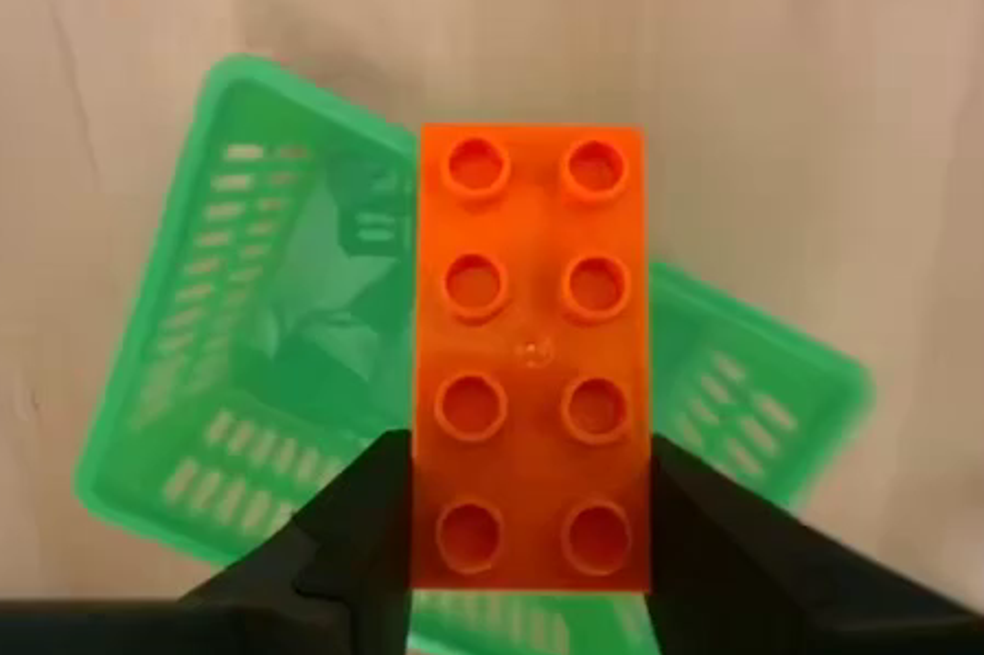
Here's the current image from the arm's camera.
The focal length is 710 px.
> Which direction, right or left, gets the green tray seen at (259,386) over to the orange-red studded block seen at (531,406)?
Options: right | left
right
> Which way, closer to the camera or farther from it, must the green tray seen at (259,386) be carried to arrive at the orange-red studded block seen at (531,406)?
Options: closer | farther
closer
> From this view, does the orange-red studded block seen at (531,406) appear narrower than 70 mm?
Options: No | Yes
Yes
